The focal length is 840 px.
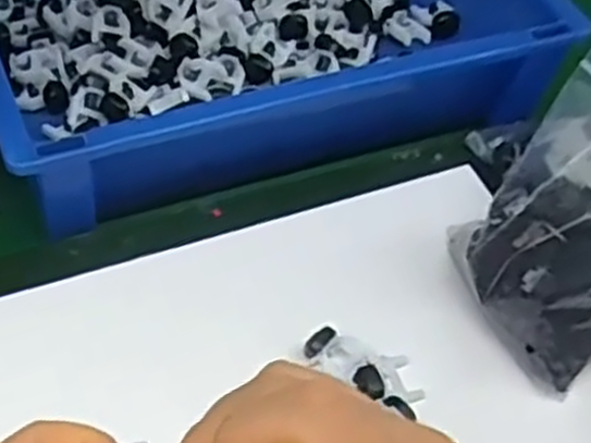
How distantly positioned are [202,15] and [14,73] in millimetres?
110

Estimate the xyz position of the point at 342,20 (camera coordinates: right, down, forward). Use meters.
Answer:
(0.025, -0.118, 0.521)

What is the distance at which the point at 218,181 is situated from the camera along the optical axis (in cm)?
44.6

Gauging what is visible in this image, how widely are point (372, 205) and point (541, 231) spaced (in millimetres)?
127

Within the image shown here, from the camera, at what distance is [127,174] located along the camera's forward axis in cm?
40.9

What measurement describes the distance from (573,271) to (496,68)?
13.8 centimetres

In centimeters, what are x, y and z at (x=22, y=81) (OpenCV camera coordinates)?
(-15.0, -7.7, 45.2)

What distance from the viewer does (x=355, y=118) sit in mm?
464

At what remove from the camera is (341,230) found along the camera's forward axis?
0.497 m

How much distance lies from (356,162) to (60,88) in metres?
0.166

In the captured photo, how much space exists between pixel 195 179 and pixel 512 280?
164 mm

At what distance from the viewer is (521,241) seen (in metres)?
0.392

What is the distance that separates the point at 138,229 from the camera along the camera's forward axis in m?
0.412

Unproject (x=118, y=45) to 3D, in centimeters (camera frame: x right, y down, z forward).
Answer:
(-10.0, -9.8, 47.1)

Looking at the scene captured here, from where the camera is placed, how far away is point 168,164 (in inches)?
16.68

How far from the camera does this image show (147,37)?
477 millimetres

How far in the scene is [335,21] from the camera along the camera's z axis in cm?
51.8

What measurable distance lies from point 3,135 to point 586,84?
0.257 metres
